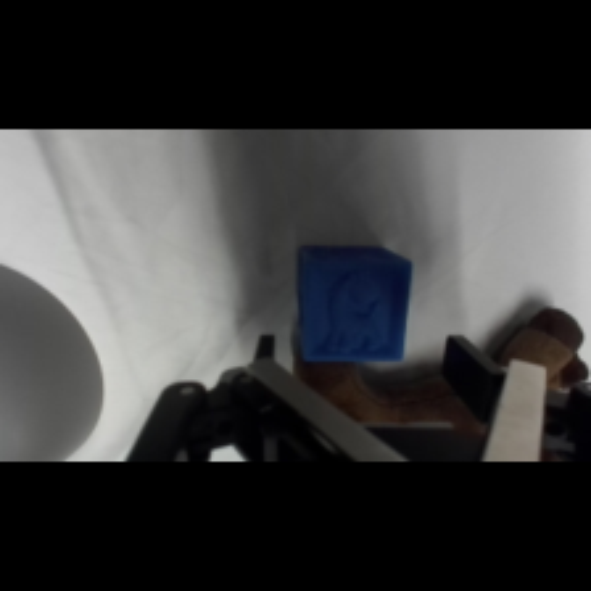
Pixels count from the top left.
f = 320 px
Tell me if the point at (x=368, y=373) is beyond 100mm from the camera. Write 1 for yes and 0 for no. 1
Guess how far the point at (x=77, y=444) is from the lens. approximately 236mm
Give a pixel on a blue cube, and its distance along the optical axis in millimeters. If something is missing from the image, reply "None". (x=352, y=304), 169mm
